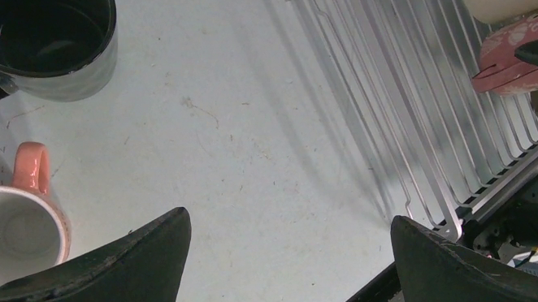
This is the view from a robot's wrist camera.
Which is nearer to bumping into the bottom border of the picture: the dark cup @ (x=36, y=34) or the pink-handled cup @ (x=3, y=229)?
the pink-handled cup
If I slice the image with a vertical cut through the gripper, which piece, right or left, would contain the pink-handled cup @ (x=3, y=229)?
left
